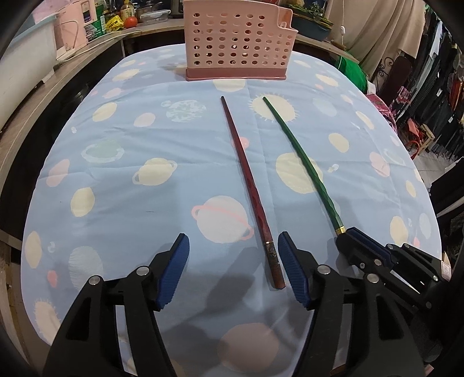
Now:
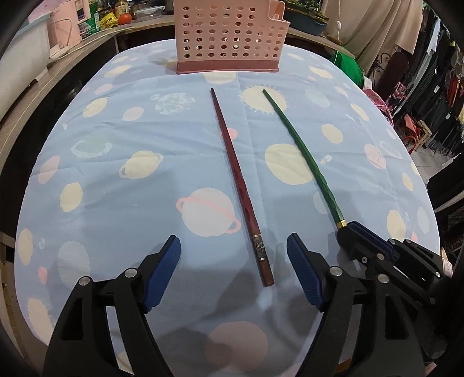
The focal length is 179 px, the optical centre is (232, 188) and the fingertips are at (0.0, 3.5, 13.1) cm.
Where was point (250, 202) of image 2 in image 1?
[263, 210]
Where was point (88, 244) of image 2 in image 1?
[100, 249]
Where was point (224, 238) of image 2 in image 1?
[238, 244]
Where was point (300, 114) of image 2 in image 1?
[308, 123]
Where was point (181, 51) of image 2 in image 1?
[191, 57]
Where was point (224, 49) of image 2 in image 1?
[234, 56]
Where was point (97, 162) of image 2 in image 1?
[110, 168]
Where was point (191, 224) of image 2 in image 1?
[206, 230]
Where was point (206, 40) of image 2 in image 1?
[216, 48]
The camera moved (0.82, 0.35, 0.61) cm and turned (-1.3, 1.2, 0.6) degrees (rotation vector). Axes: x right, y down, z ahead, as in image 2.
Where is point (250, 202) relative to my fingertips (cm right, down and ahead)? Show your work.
In image 1: (263, 210)
Lens distortion: small
Corrected for the turn = (263, 210) rotated by (1.3, -1.2, -0.6) degrees = (259, 206)
Parallax in x = 259 − 250 = 9 px, too small to triangulate
Estimated depth ≈ 14.5 cm
Right of the camera = (x − centre x) × depth / focal length = (250 − 232) × 14.5 / 179 = 1.5 cm
Down from the camera = (y − centre y) × depth / focal length = (202 − 188) × 14.5 / 179 = 1.1 cm
Offset = (right, down, depth) − fingertips = (1.5, 1.1, 14.5) − (0.0, 3.5, 13.1) = (1.5, -2.4, 1.4) cm
If I closed now, would that point be between the fingertips? no
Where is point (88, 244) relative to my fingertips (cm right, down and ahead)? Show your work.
In image 1: (100, 249)
Lens distortion: too large to triangulate
Estimated depth ≈ 11.2 cm
Right of the camera ≈ -12.6 cm
Down from the camera ≈ 4.9 cm
Offset = (right, down, depth) − fingertips = (-12.6, 4.9, 11.2) − (0.0, 3.5, 13.1) = (-12.6, 1.4, -1.9) cm
If I closed now, would that point be between the fingertips? no
